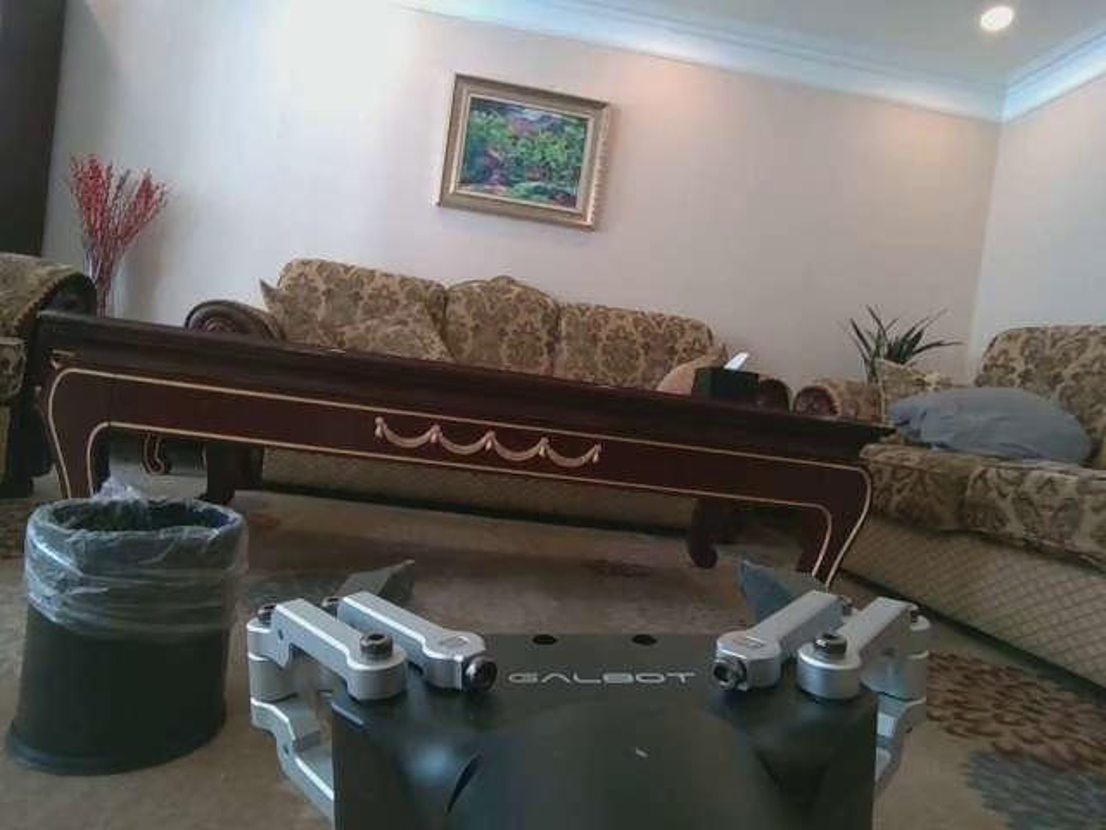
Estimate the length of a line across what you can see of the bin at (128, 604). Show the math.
Actual span ≈ 32.9 cm
Opposite edges: (112, 771), (139, 499)
Span in the image = sqrt((139 - 112)^2 + (771 - 499)^2) = 273 px
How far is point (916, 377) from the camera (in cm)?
227.4
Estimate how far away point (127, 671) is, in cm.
73.1
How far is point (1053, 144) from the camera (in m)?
3.35
